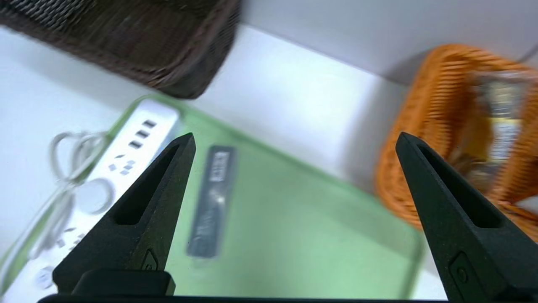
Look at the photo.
Q: Could you tell me how long the grey case @ (212, 198) is in the real world, in millimetres? Tell me briefly.
A: 129 mm end to end.
Q: Give me the depth of the grey case @ (212, 198). Use millimetres. Tell me briefly.
A: Looks like 305 mm.
Q: the grey case @ (212, 198), width
Use millimetres. Tell me briefly.
A: Close to 31 mm.
